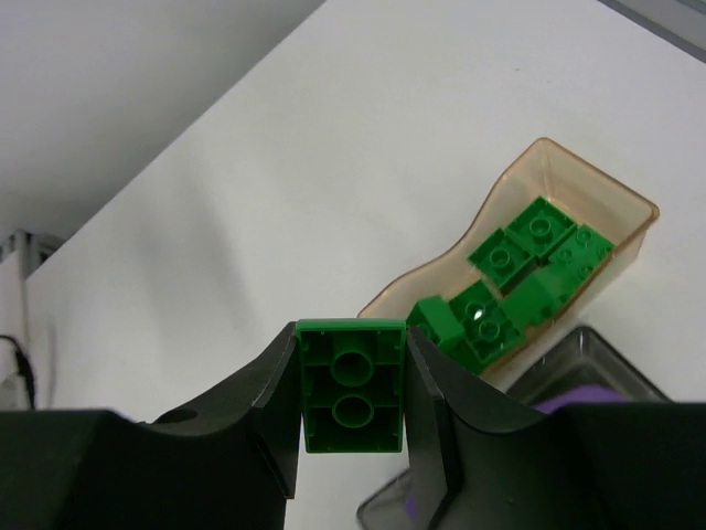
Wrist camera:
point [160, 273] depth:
46.9 cm
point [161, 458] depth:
4.5 cm
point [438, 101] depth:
38.1 cm
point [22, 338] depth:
54.0 cm
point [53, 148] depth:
58.5 cm
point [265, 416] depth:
8.0 cm
